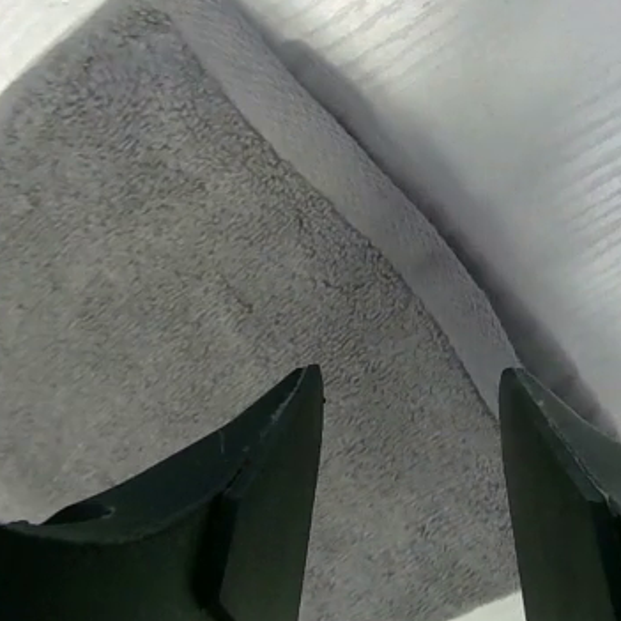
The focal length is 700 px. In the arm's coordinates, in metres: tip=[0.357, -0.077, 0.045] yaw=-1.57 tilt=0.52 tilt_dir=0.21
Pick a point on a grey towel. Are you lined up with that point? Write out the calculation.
Grey towel: pixel (115, 264)
Spot straight below the gripper: (425, 324)
Offset right in the image ~ -0.085 m
Offset up in the image ~ 0.012 m
Image right, in the arm's axes = (cos(yaw), sin(yaw)) = (cos(-1.57), sin(-1.57)) = (0.001, -1.000)
Image up, in the arm's axes = (-sin(yaw), cos(yaw)) = (1.000, 0.001)
Move = offset right * image right + offset up * image up = -0.085 * (0.001, -1.000) + 0.012 * (1.000, 0.001) = (0.012, 0.085) m
Target = tip + move = (0.357, -0.077) + (0.012, 0.085) = (0.369, 0.008) m
Distance to move = sqrt(0.012**2 + 0.085**2) = 0.086 m
Lined up (within 0.02 m)? 0.086 >= 0.02, so no
